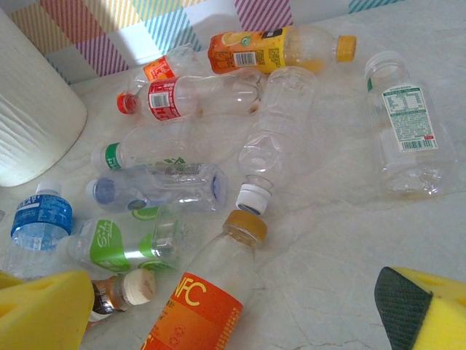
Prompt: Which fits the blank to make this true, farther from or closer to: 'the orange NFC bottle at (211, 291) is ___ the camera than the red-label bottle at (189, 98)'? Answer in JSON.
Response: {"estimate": "closer to"}

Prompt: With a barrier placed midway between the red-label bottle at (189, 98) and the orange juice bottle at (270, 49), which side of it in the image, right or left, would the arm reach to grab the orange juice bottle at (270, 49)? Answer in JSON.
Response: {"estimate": "right"}

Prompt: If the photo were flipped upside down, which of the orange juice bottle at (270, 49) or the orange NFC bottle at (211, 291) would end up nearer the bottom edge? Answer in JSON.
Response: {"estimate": "the orange juice bottle"}

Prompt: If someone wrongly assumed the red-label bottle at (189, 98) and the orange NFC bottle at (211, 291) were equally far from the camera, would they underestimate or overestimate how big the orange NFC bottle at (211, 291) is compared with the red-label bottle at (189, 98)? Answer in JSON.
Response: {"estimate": "overestimate"}

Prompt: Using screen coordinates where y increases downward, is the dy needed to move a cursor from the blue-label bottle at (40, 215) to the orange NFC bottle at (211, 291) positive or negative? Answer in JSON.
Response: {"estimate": "positive"}

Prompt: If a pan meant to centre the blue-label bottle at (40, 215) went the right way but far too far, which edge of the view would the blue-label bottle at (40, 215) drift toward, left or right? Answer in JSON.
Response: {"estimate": "right"}

